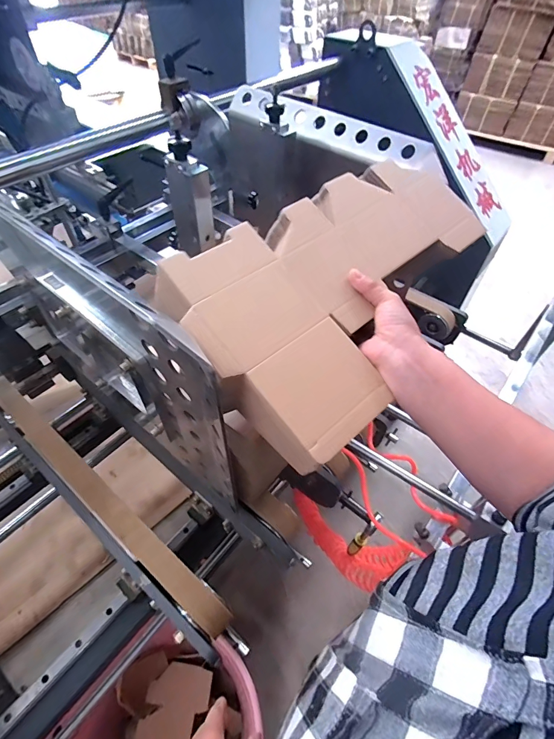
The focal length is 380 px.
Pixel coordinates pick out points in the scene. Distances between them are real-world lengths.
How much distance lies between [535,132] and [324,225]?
210.7cm

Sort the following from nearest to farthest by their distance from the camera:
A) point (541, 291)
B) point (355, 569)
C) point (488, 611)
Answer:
point (488, 611) < point (355, 569) < point (541, 291)

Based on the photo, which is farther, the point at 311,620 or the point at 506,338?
the point at 506,338

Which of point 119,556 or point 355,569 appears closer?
point 119,556

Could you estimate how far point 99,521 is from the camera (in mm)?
630

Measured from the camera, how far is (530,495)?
32.5 centimetres

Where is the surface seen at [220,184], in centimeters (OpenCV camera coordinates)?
(-12.6, -41.4, 84.4)

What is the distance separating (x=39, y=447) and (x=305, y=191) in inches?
26.66

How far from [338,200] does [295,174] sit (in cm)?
22.5

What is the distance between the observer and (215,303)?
14.55 inches

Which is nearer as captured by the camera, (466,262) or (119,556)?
(119,556)

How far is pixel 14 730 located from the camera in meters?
0.603

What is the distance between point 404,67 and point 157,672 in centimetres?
161.3

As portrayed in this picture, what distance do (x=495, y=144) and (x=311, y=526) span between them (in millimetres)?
2187

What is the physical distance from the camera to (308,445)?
0.337 meters

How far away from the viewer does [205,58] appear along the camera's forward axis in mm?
1232

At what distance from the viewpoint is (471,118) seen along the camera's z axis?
210.0 centimetres

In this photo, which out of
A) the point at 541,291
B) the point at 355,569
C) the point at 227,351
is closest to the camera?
the point at 227,351

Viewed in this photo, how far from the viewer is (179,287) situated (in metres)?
0.363

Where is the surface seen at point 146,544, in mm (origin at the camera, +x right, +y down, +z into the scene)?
(-205, 276, 596)

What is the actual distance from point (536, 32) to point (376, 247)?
2.022m

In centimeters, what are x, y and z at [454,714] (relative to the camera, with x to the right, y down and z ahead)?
(9.2, 17.9, 19.6)

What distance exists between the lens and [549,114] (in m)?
1.731
